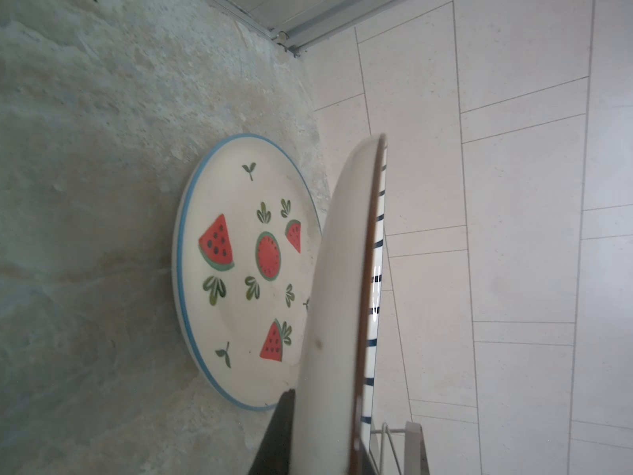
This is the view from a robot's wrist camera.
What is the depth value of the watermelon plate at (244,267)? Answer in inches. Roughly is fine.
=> 8 inches
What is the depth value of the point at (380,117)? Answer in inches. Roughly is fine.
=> 16 inches
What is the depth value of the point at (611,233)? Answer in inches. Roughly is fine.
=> 14 inches
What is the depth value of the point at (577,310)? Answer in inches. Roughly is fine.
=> 16 inches
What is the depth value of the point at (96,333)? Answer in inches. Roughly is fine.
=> 5 inches
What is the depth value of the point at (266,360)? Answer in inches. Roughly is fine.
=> 8 inches
